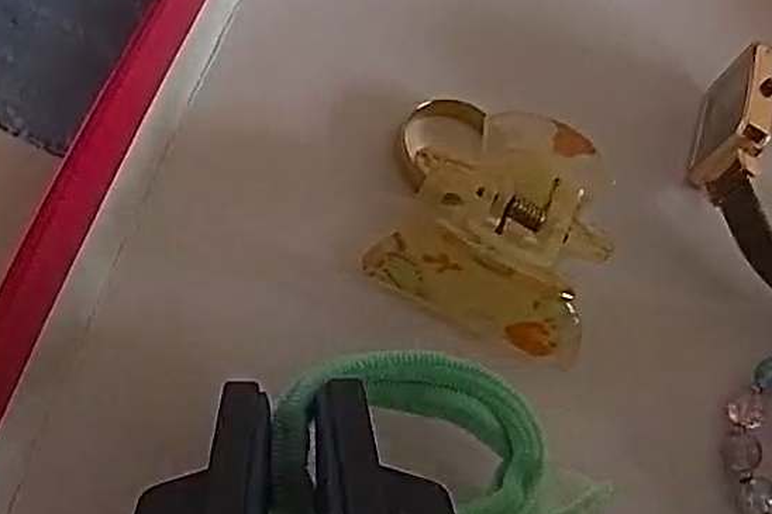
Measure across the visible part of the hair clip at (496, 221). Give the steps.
Actual span ≈ 3.8 cm
Edges: (465, 327), (528, 113)
Apparent span = √((528 − 465)² + (327 − 113)²) = 223 px
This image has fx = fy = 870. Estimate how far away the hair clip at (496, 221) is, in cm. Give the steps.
Depth = focal length × actual span ÷ apparent span = 870 × 3.8 ÷ 223 = 14.8 cm
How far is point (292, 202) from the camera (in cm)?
16.2
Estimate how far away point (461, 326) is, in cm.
15.2
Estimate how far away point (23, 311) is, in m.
0.122
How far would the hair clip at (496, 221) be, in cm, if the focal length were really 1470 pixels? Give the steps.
Depth = focal length × actual span ÷ apparent span = 1470 × 3.8 ÷ 223 = 25.0 cm
